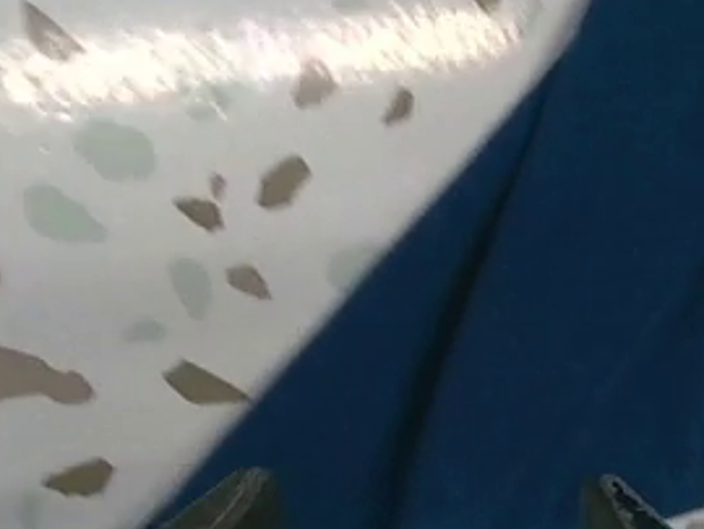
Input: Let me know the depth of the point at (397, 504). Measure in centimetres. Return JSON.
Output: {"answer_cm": 23.2}
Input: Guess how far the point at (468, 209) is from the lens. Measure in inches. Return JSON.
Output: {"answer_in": 9.4}
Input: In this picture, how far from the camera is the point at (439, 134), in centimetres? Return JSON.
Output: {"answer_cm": 23.9}
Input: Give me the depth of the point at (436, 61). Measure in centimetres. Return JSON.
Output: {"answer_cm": 23.8}
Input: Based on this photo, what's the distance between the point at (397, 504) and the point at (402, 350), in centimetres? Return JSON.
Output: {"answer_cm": 3.5}
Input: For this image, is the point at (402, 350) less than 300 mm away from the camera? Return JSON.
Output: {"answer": true}
